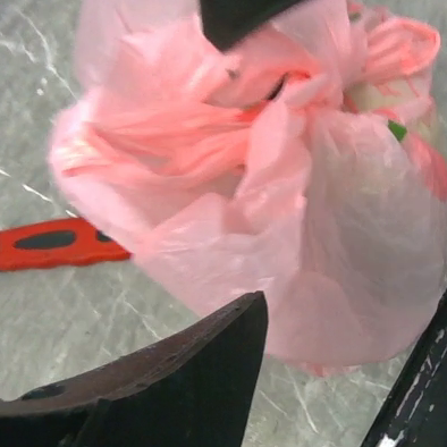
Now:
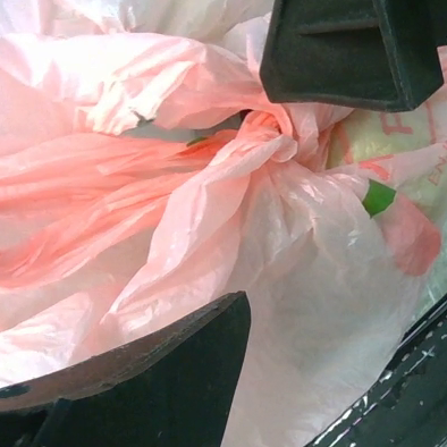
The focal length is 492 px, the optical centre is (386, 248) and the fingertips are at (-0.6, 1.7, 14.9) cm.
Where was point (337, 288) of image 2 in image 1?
[385, 206]
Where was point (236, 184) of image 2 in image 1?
[300, 109]
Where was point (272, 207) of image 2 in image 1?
[325, 134]
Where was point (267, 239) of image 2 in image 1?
[326, 160]
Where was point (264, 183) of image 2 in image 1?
[316, 116]
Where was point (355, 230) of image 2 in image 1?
[388, 150]
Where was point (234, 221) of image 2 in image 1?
[303, 140]
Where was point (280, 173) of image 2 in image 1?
[325, 110]
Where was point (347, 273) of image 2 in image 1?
[389, 192]
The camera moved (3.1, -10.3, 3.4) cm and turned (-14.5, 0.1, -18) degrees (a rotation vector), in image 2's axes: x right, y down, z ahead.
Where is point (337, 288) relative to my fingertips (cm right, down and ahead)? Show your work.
Same point in image 1: (385, 206)
Lens distortion: small
With the camera's turn undone = (385, 206) rotated by (14.5, -0.1, 18) degrees = (418, 79)
Disparity in y = 79 - 288 = -209 px
Pixels from centre = 79 - 248 = -169 px
Depth = (focal length * move down - pixels from centre * move ahead) / disparity = (492 * (-10.3) - (-169) * 3.4) / (-209) = (-5067.6 - (-574.6)) / (-209) = -4493 / (-209) = 21.5 cm
Right of the camera = (x - centre x) * depth / focal length = (337 - 386) * 21.5 / 492 = -2.1 cm
Down from the camera = (y - centre y) * depth / focal length = (288 - 248) * 21.5 / 492 = 1.7 cm
Offset = (right, down, depth) - fingertips = (-2.1, 1.7, 21.5) - (-0.6, 1.7, 14.9) = (-1.5, 0.0, 6.6) cm
Between the fingers? no
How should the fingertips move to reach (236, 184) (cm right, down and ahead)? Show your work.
Same point in image 1: (300, 109)
Lens distortion: small
With the camera's turn undone = (300, 109) rotated by (14.5, -0.1, 18) degrees = (363, -61)
Disparity in y = -61 - 184 = -245 px
Pixels from centre = -61 - 248 = -309 px
Depth = (focal length * move down - pixels from centre * move ahead) / disparity = (492 * (-10.3) - (-309) * 3.4) / (-245) = (-5067.6 - (-1050.6)) / (-245) = -4017 / (-245) = 16.4 cm
Right of the camera = (x - centre x) * depth / focal length = (236 - 386) * 16.4 / 492 = -5.0 cm
Down from the camera = (y - centre y) * depth / focal length = (184 - 248) * 16.4 / 492 = -2.1 cm
Offset = (right, down, depth) - fingertips = (-5.0, -2.1, 16.4) - (-0.6, 1.7, 14.9) = (-4.4, -3.8, 1.5) cm
Between the fingers? no
